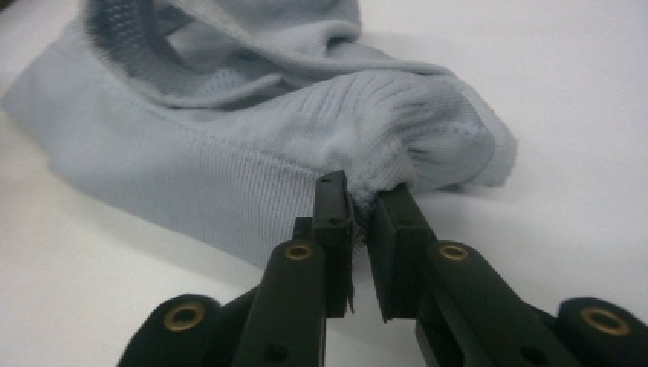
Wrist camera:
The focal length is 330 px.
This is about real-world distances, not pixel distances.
**Question:** Measure the straight-line distance from the spot at pixel (61, 239) to the spot at pixel (147, 106). No need to be exact.
**Answer:** ~0.09 m

**Question:** Tell me the distance between the camera and the spot at pixel (90, 245). No need to be exact.
**Answer:** ~0.17 m

**Question:** camera distance: the spot at pixel (61, 239) less than the spot at pixel (521, 20)?
**Answer:** yes

**Question:** Based on this photo, what's the distance between the spot at pixel (90, 245) and the spot at pixel (19, 326)? No need to be exact.
**Answer:** ~0.04 m

